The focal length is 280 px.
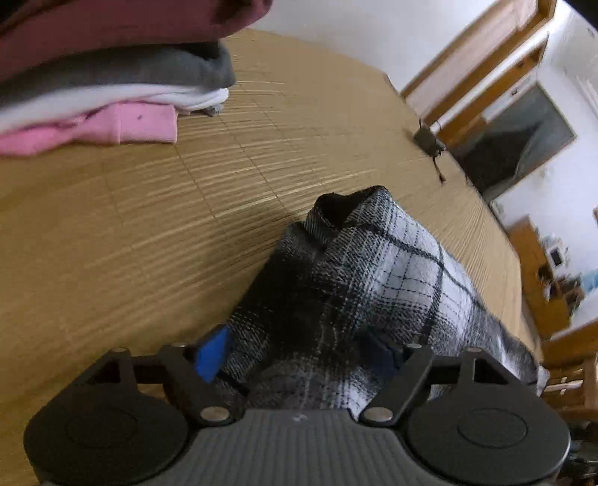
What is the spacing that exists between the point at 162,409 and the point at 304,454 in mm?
35

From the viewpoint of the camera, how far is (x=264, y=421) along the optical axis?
55mm

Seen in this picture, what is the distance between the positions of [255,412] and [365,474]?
1.19 inches

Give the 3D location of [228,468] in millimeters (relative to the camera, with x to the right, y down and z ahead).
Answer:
(-14, 40, 39)

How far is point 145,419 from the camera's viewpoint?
48 millimetres

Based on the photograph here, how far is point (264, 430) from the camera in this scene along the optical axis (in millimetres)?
51

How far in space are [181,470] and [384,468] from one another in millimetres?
39

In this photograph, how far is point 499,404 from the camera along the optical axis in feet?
0.161

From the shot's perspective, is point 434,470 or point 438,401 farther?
point 438,401

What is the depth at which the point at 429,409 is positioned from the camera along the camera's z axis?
0.179 feet

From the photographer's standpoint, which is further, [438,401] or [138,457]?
[438,401]

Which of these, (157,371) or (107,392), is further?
(157,371)

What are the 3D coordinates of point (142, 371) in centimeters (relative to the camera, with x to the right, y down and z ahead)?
(-5.4, 4.0, 7.7)

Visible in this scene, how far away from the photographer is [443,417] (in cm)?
5.1

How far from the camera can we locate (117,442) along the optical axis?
3.9cm

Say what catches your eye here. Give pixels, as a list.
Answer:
- cord (441, 178)
- black-and-white plaid garment (378, 277)
- woven bamboo mat (157, 224)

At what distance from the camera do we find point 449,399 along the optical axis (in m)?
0.057

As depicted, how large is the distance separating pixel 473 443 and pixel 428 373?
0.038 metres
